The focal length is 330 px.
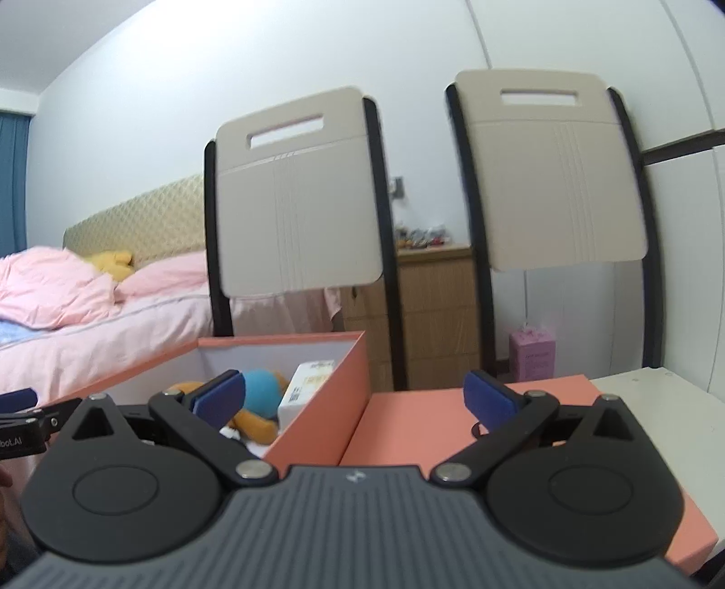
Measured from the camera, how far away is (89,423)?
0.212ft

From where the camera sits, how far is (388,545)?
3.9 cm

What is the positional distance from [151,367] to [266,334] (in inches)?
14.56

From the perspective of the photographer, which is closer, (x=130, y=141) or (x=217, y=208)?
(x=217, y=208)

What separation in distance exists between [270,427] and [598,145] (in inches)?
25.95

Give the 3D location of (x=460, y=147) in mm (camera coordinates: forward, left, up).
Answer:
(458, -162, 218)

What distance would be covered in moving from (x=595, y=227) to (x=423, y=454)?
419 mm

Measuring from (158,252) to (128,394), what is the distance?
50.42 inches

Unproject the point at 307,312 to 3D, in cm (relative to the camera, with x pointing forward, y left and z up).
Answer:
(105.1, 14.1, -6.2)

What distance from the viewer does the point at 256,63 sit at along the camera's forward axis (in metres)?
1.354

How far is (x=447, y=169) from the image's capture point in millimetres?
1287

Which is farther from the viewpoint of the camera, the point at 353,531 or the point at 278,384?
the point at 278,384

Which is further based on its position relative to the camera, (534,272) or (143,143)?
(143,143)

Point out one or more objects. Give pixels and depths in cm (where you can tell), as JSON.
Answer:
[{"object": "wooden dresser", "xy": [435, 308], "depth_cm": 95.8}, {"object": "white desk", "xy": [657, 403]}]

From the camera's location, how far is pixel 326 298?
3.990 feet

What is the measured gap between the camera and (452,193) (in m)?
1.298

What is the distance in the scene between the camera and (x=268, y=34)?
1.322 m

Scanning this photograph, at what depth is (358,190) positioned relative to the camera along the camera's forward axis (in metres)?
0.513
